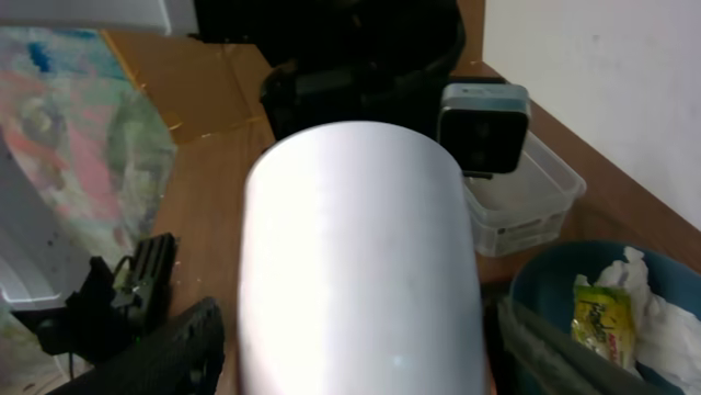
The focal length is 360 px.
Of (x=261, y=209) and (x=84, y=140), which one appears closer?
(x=261, y=209)

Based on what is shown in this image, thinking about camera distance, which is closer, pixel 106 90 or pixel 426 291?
pixel 426 291

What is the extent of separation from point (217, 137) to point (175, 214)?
10.61 inches

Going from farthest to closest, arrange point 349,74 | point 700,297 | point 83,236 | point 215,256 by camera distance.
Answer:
point 83,236, point 215,256, point 700,297, point 349,74

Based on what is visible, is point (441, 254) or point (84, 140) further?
point (84, 140)

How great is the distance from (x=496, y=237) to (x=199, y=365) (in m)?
0.43

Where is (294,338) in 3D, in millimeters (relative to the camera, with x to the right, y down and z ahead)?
(-11, 30, 74)

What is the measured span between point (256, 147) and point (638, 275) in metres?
0.71

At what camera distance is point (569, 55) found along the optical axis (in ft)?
1.95

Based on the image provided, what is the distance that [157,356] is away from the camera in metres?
0.07

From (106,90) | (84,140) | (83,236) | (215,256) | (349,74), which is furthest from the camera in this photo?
(83,236)

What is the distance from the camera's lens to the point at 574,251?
1.351ft

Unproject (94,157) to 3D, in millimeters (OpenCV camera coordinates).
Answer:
(-683, -104, 953)

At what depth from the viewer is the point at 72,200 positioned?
3.347 feet

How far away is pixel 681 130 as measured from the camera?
438 mm

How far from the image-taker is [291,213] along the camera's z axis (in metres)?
0.09

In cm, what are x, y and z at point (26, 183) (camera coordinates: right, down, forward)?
(-30.1, -1.1, 33.0)

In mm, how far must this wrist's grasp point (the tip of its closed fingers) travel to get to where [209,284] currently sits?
518

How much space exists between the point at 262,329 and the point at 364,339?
2.4 cm

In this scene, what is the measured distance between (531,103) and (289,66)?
67.3 cm

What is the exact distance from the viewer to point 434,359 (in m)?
0.07

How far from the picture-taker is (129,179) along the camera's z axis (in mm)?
1012

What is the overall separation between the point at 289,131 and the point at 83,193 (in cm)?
111.1

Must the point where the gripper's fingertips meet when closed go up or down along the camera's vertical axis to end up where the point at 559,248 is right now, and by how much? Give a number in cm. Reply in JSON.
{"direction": "down", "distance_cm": 2.7}

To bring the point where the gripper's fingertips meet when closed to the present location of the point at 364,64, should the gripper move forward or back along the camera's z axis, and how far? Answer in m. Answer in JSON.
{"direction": "forward", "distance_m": 0.073}

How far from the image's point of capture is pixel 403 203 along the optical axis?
8.3 cm

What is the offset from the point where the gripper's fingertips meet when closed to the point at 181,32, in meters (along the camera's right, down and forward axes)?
(-0.093, -0.127, 0.104)
